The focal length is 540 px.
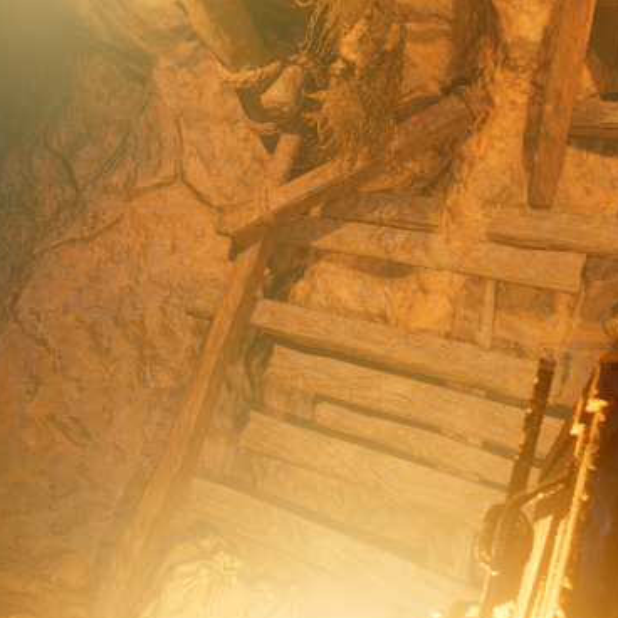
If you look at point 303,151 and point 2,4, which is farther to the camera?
point 2,4

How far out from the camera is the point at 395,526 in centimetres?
362

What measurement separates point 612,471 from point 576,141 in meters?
3.66

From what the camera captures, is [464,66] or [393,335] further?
[464,66]

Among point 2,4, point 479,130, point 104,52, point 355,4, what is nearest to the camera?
point 355,4

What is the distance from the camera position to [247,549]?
3.90 metres

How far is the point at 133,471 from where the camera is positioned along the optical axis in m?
4.26

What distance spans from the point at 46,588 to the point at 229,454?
5.04 feet

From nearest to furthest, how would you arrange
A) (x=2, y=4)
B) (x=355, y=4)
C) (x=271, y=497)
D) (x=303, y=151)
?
(x=355, y=4)
(x=271, y=497)
(x=303, y=151)
(x=2, y=4)

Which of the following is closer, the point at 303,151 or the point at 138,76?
the point at 303,151

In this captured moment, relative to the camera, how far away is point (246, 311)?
3897 mm

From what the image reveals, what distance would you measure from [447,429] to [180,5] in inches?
121

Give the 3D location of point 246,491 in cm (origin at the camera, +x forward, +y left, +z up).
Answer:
(408, 49, -143)

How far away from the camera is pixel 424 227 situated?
3.77 m

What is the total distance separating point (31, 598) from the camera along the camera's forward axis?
3.20 metres

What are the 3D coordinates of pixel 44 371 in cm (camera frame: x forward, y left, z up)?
(463, 231, -56)

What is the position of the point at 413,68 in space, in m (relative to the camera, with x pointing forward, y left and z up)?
(3.85, -0.72, 1.65)

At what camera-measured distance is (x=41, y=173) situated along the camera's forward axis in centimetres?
576

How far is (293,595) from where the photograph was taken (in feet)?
10.8

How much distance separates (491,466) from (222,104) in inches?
153

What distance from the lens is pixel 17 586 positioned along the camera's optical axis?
3.32 metres

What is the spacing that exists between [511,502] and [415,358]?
8.96 ft

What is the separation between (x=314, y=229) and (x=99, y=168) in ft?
9.37
